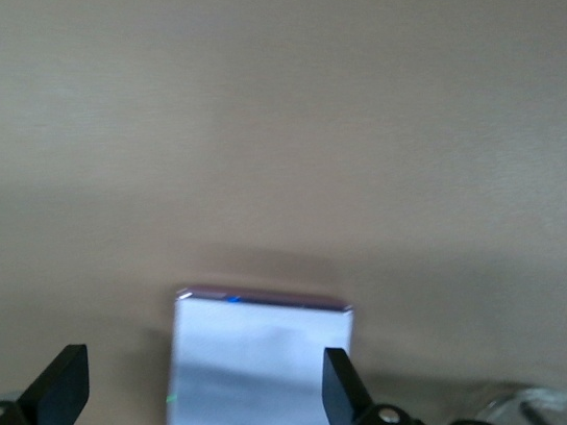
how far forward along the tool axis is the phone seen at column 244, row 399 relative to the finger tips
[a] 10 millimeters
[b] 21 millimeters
[a]
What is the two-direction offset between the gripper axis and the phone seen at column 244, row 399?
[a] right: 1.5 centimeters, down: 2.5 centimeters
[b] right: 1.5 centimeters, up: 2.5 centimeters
[a]
